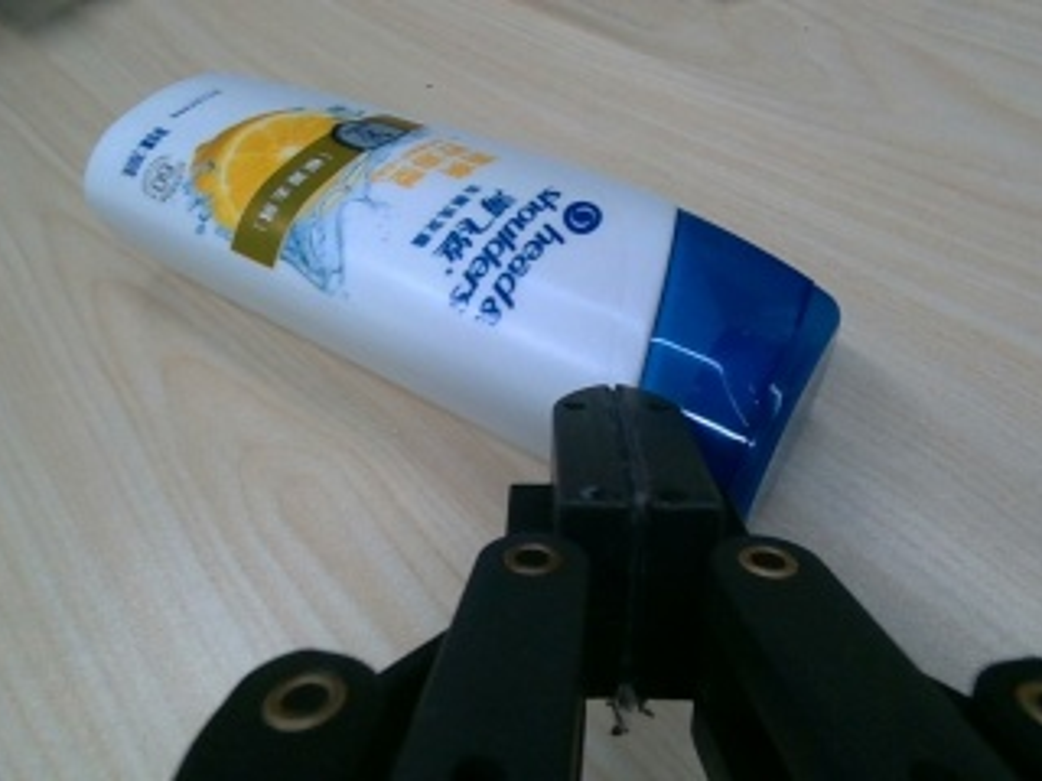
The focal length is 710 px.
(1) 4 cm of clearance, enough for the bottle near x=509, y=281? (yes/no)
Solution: No.
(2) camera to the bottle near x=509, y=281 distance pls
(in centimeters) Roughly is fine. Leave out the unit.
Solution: 12
